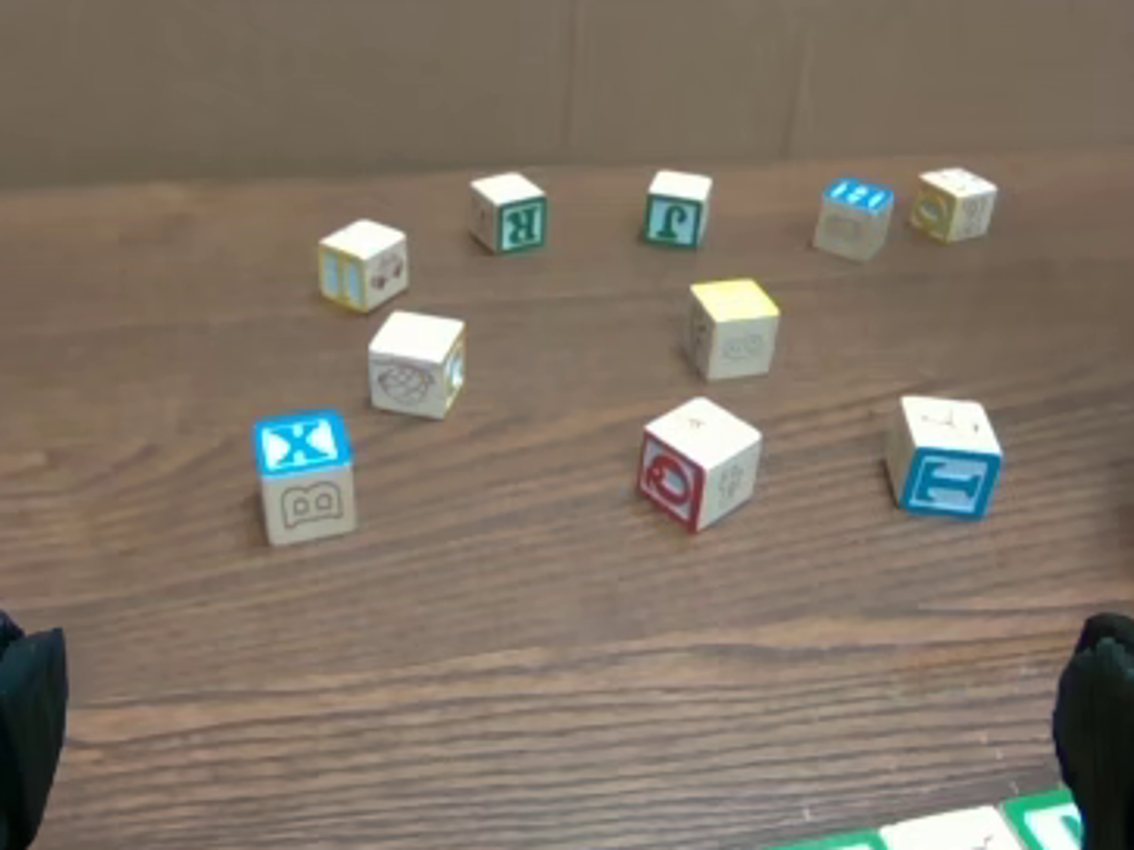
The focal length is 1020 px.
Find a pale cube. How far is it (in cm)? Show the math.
Pixel: (417, 342)
Endpoints: (417, 314), (417, 414)
Apparent size = 414 - 314 = 100 px
Physical size ≈ 4.0 cm
Distance from the camera = focal length * physical size / apparent size = 1020 * 4.0 / 100 = 40.8 cm
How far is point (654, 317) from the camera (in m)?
0.477
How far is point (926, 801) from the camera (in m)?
0.263
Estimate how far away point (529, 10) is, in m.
0.590
